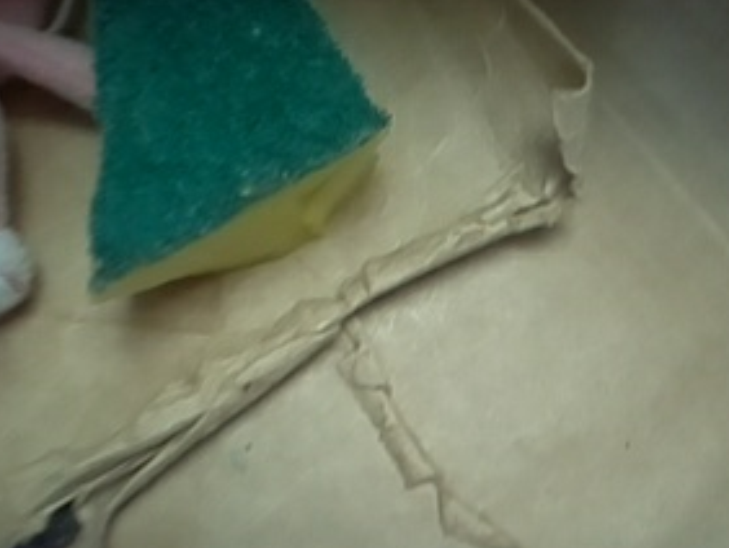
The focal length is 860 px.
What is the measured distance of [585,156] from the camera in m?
0.138

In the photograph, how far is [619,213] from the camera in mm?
137

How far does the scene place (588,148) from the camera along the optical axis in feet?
0.454

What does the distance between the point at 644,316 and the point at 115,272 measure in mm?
80

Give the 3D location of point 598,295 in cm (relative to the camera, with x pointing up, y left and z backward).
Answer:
(-0.3, -3.7, -13.4)

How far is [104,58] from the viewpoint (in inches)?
4.44

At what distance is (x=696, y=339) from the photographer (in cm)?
13.2

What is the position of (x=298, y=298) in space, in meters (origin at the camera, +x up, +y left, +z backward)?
(-0.004, 0.010, -0.131)

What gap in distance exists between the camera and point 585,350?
132mm

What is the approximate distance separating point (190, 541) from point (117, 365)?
0.029m

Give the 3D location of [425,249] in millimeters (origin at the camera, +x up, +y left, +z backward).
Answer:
(4, -9, -132)

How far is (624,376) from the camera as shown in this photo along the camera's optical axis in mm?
131

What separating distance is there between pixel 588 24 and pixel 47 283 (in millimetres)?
96

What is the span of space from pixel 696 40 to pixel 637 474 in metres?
0.070

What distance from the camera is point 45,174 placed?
0.444 feet

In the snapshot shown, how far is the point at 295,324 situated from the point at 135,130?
0.037 meters

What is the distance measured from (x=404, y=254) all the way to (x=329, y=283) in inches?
0.48

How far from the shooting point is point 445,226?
0.439 feet
